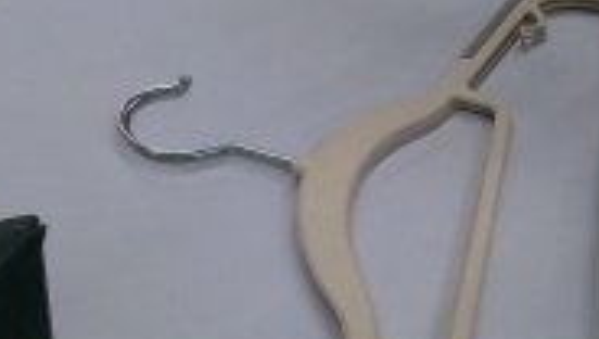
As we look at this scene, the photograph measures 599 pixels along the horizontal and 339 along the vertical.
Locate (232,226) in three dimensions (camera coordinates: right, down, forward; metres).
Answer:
(-0.024, 0.021, 0.254)

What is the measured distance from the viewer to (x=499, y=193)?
11.10 inches

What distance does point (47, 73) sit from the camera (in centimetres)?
30.9

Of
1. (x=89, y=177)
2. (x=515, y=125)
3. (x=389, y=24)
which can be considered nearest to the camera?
(x=89, y=177)

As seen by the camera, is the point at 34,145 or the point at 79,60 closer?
the point at 34,145

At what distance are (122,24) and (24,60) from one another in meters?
0.052

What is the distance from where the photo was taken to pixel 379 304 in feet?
0.771

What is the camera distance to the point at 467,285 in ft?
0.791

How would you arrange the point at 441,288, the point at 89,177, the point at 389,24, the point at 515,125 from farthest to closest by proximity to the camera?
1. the point at 389,24
2. the point at 515,125
3. the point at 89,177
4. the point at 441,288

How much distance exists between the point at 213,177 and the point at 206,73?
6.8 cm

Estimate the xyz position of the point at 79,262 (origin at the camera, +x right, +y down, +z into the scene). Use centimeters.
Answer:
(-7.4, 3.1, 23.5)

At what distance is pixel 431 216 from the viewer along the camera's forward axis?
26.8 cm

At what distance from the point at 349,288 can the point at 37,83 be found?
165 mm

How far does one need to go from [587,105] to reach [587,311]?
0.125 m

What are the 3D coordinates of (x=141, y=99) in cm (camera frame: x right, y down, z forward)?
(-6.7, -2.9, 30.0)

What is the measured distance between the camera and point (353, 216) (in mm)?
264

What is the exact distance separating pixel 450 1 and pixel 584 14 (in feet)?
0.249

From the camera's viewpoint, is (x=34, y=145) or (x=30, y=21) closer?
(x=34, y=145)

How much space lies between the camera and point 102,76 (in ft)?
1.022

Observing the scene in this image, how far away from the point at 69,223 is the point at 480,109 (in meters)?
0.183

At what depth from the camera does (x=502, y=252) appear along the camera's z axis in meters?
0.259

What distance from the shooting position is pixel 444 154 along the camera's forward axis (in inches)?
11.64

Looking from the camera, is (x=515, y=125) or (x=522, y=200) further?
(x=515, y=125)
